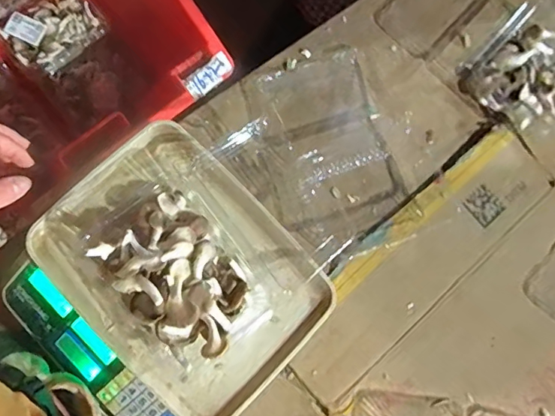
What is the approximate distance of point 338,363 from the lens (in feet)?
2.016

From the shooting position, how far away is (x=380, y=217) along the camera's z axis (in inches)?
26.06

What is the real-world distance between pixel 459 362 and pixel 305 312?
9.37 inches

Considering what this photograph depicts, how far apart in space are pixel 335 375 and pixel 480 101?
42.2 centimetres

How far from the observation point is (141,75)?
80.5 cm

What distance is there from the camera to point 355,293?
2.083ft

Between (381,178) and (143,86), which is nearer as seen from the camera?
(381,178)

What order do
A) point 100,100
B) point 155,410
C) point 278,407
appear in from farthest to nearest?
point 100,100 > point 278,407 > point 155,410

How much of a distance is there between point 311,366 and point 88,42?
0.617 m

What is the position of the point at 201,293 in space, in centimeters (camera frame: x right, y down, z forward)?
(-7.3, 8.0, 44.9)

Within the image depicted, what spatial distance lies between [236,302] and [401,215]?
0.294m

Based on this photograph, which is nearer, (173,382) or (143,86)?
(173,382)

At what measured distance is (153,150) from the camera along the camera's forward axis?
1.704 feet

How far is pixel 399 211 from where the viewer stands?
0.668 metres

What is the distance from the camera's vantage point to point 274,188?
2.089ft

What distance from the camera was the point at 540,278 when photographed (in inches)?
27.28

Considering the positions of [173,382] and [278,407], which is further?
[278,407]

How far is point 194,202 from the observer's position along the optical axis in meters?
0.498

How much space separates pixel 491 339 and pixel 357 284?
0.177 meters

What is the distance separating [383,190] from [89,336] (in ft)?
1.358

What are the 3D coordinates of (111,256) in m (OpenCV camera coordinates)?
(-0.164, 0.048, 0.454)

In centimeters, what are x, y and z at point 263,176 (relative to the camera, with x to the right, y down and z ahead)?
(-2.1, -4.1, 63.7)

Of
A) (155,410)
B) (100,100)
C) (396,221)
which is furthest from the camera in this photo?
(100,100)
